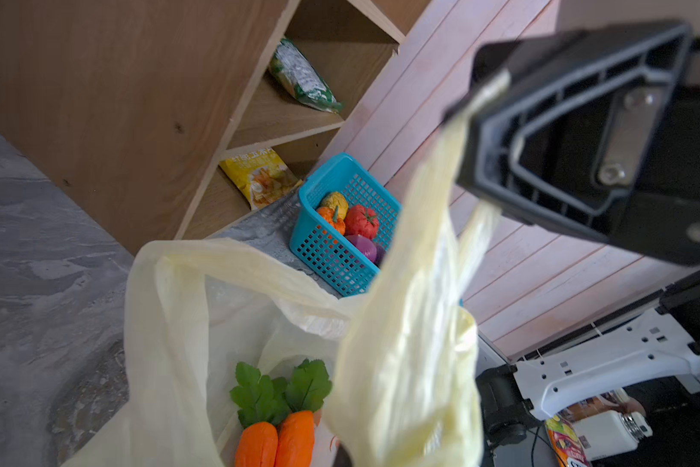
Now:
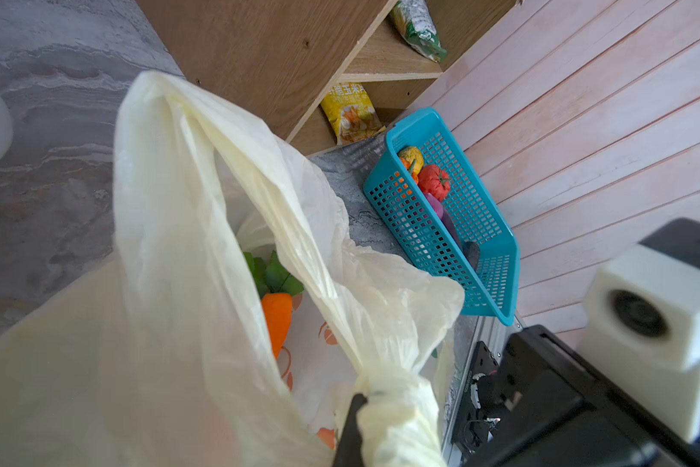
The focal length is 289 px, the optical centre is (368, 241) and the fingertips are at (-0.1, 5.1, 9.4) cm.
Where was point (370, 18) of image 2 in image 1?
[237, 95]
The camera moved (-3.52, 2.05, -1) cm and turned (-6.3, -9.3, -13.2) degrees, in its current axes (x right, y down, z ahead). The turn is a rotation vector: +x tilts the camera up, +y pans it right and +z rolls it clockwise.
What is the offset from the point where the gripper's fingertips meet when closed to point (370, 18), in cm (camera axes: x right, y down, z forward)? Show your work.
Same point in image 1: (237, 95)
Lens distortion: small
With the camera's turn undone = (237, 95) rotated by (6.3, 9.3, 13.2) degrees = (323, 40)
Shift in x = 323 - 370 = -47 px
Pixels from centre = 323 - 368 = -45 px
Depth = (focal length * move right - pixels from centre * move ahead) / shift = (289 * (-3.52) - (-45) * (-1)) / (-47) = (-1017.28 - 45) / (-47) = -1062.28 / (-47) = 22.6 cm
Right of the camera ~ 0.2 cm
Down from the camera ~ -16.4 cm
From the fingertips = (right, down, depth) - fingertips = (0.2, -16.4, 22.6) - (-0.1, 5.1, 9.4) = (0.3, -21.5, 13.2) cm
Between the fingers? no
